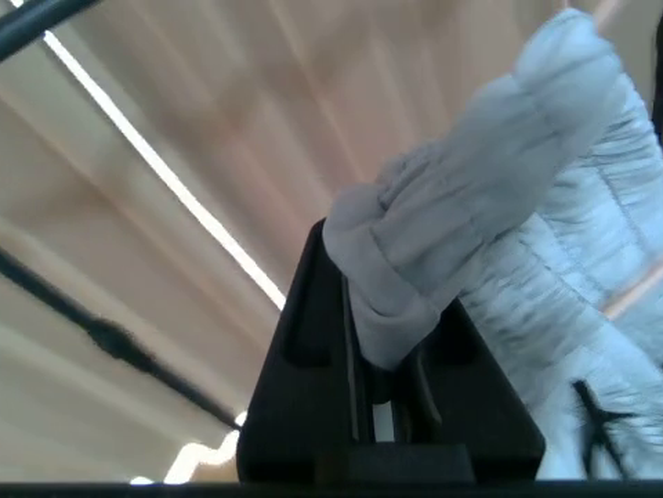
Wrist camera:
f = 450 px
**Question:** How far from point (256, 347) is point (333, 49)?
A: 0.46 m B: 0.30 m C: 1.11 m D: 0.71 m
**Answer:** D

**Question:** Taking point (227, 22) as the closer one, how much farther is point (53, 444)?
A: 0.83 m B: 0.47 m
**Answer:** B

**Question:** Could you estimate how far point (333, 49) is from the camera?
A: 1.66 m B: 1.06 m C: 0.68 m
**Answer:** C

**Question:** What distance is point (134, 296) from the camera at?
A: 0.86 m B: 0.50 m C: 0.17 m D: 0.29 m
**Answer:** A

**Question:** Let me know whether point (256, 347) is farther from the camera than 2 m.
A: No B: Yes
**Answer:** A

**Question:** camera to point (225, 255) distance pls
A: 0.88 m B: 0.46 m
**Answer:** A

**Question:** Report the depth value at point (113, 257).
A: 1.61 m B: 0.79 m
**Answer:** B

